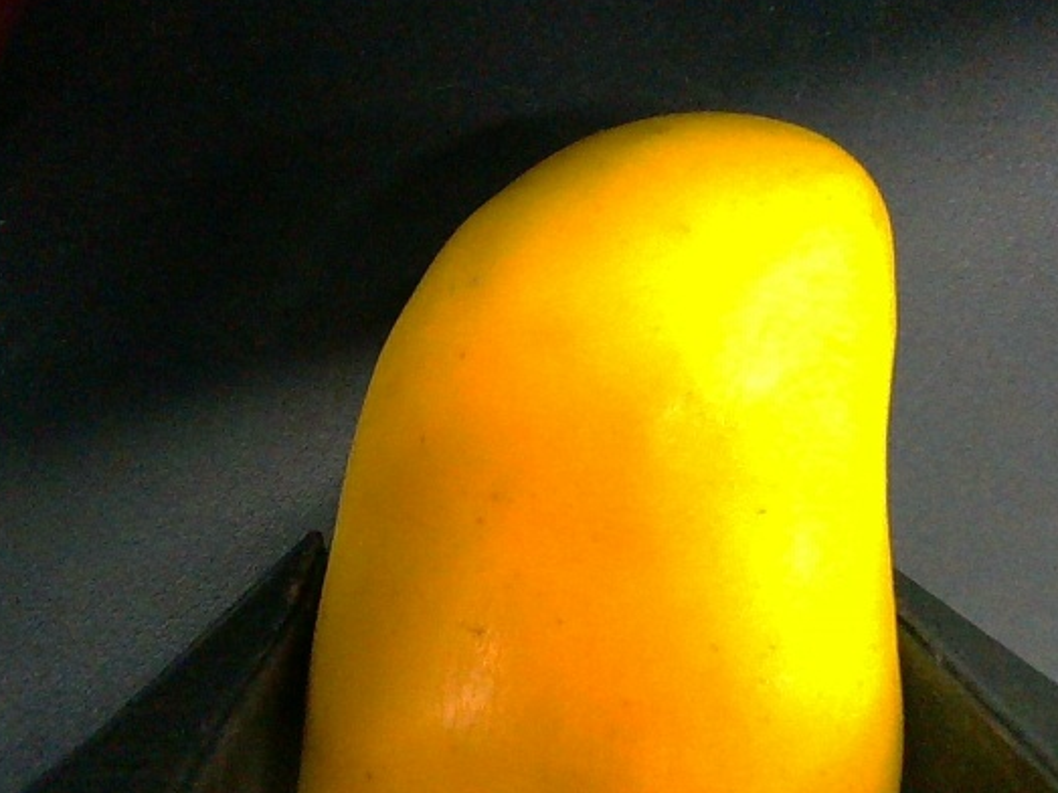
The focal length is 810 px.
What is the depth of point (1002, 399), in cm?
13.1
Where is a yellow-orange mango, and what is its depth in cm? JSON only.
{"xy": [634, 524], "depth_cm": 6.7}
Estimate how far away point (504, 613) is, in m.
0.067
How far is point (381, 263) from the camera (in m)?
0.119
